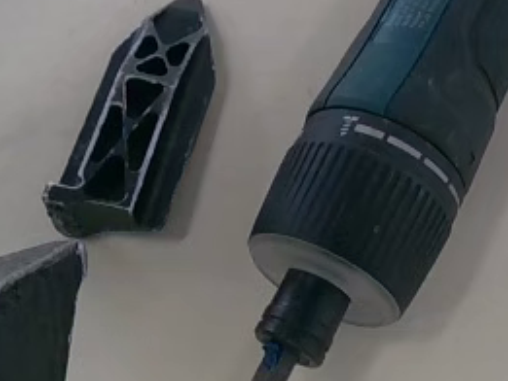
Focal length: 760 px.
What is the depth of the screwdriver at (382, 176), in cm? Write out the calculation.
Physical size ~ 3.8 cm
Endpoints: (300, 135), (456, 213)
Size in pixels = sqrt((456 - 300)**2 + (213 - 135)**2) = 174 px
Depth = focal length * physical size / size in pixels = 760 * 3.8 / 174 = 16.6 cm
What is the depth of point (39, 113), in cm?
19.1
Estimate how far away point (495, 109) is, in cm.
17.9
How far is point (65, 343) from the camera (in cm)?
9.6
